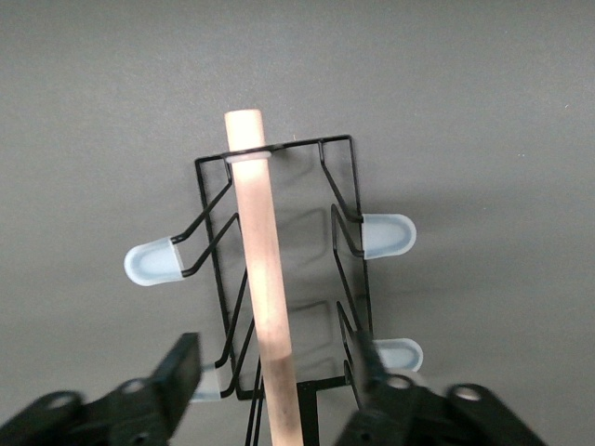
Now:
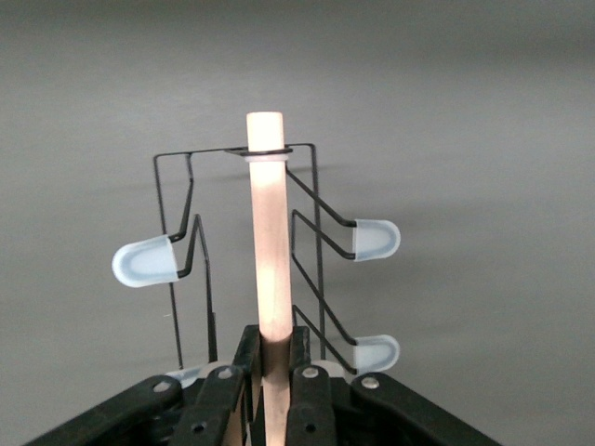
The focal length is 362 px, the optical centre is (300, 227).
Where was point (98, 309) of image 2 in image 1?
[69, 375]
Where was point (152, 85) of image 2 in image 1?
[120, 37]
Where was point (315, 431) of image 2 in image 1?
on the gripper
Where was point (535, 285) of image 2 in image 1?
out of view
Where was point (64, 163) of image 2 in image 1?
[2, 167]
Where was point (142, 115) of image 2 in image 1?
[110, 86]
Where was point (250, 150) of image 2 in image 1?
moved
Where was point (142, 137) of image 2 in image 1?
[113, 120]
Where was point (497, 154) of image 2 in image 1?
out of view
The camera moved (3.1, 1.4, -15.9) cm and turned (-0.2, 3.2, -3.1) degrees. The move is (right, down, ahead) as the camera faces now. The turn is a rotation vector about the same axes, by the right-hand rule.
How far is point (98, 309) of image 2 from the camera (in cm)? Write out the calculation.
In image 1: (69, 375)
Lens distortion: small
Corrected for the turn = (69, 375) rotated by (0.2, -3.2, 3.1) degrees = (32, 366)
Shift in x = 32 - 98 = -66 px
Pixels from centre = 32 - 300 = -268 px
Depth = (focal length × move right - pixels from centre × move ahead) / shift = (362 × 3.1 - (-268) × (-15.9)) / (-66) = (1122.2 - 4261.2) / (-66) = -3139 / (-66) = 47.6 cm
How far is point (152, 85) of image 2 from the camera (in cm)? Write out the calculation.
In image 1: (120, 37)
Lens distortion: small
Corrected for the turn = (120, 37) rotated by (0.2, -3.2, 3.1) degrees = (105, 19)
Shift in y = 19 - 85 = -66 px
Pixels from centre = 19 - 227 = -208 px
Depth = (focal length × move down - pixels from centre × move ahead) / shift = (362 × 1.4 - (-208) × (-15.9)) / (-66) = (506.8 - 3307.2) / (-66) = -2800.4 / (-66) = 42.4 cm
